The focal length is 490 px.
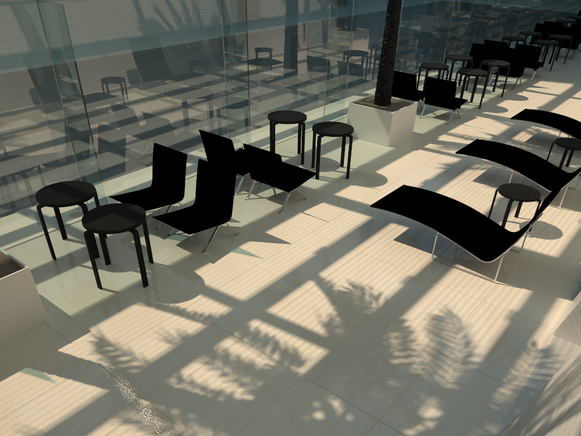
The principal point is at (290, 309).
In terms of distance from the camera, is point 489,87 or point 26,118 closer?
point 26,118

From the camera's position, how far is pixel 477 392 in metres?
4.52

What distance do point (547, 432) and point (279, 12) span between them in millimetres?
8424

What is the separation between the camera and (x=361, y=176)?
846 centimetres

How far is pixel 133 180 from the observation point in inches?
293

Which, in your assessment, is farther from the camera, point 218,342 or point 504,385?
point 218,342

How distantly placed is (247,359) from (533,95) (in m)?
12.4

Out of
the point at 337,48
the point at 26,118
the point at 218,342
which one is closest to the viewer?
the point at 218,342

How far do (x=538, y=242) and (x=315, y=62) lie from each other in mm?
5642

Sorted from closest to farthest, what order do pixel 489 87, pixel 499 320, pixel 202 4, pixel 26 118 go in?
pixel 499 320 < pixel 26 118 < pixel 202 4 < pixel 489 87

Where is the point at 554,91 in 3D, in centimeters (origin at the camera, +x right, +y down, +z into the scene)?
(718, -595, 1346)

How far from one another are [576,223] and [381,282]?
11.5ft

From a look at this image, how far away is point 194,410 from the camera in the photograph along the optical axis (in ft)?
14.1

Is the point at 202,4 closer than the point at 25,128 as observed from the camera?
No

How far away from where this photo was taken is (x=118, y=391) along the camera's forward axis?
4440 millimetres

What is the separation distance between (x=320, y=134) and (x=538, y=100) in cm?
794

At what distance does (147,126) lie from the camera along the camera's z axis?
285 inches

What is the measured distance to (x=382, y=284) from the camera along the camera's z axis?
5879 mm

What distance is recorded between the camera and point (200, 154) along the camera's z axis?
8.26 meters

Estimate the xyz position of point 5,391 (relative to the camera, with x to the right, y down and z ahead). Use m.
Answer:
(-2.54, 0.73, 4.42)

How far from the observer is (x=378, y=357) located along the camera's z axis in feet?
15.9

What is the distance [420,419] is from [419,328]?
1.25 metres

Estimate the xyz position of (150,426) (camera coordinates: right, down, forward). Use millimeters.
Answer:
(-1168, 973, 4131)
